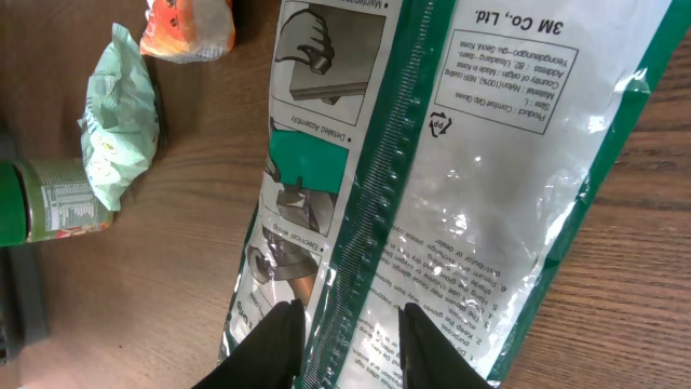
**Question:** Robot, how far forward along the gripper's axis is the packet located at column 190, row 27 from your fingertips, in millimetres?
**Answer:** About 101 millimetres along the axis.

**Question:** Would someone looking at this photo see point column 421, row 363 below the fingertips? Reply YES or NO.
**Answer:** YES.

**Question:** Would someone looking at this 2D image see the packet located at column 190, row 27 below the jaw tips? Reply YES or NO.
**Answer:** NO.

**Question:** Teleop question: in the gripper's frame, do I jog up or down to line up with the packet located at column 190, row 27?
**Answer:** It's up in the gripper's frame.

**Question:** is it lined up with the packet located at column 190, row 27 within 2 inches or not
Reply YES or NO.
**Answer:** NO

